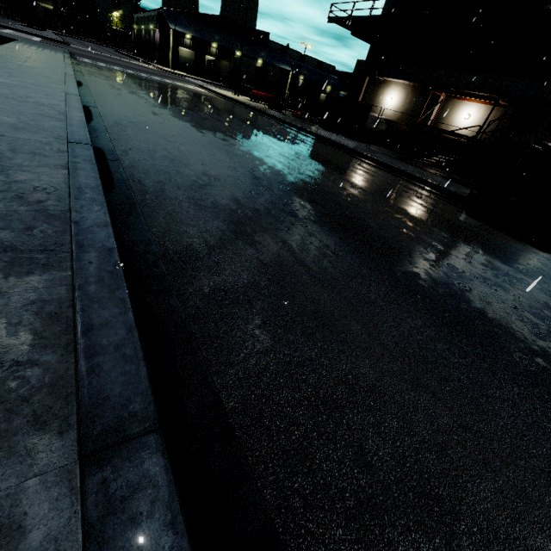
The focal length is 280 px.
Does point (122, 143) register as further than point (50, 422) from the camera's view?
Yes

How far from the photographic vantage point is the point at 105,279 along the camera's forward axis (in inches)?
82.4

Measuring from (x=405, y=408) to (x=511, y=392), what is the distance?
4.25ft

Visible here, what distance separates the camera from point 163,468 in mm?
1219

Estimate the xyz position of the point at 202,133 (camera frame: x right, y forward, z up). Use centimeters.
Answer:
(-241, 914, 470)

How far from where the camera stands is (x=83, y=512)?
1056mm

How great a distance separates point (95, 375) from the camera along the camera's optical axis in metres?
1.48

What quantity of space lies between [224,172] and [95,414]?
5.65 meters

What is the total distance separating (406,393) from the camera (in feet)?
7.47

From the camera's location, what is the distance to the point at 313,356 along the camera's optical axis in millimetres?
2354

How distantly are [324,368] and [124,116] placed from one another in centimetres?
966

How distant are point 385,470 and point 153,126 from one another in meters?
9.72

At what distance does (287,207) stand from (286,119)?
17.1 meters

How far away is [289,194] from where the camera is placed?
19.7 ft

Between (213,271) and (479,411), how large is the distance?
2.74m

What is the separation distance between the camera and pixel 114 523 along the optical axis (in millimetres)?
1044

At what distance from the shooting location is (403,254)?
4.75 meters

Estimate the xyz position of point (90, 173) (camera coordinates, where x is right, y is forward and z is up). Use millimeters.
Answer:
(-2429, 3623, 1342)

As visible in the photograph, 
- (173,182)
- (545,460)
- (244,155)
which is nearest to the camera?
(545,460)

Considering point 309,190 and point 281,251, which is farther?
point 309,190

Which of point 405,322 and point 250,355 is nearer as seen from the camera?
point 250,355

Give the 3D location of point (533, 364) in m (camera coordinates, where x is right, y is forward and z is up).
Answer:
(2.84, 3.04, -0.98)

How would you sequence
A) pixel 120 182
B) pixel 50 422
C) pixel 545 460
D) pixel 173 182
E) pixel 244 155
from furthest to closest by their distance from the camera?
pixel 244 155
pixel 173 182
pixel 120 182
pixel 545 460
pixel 50 422
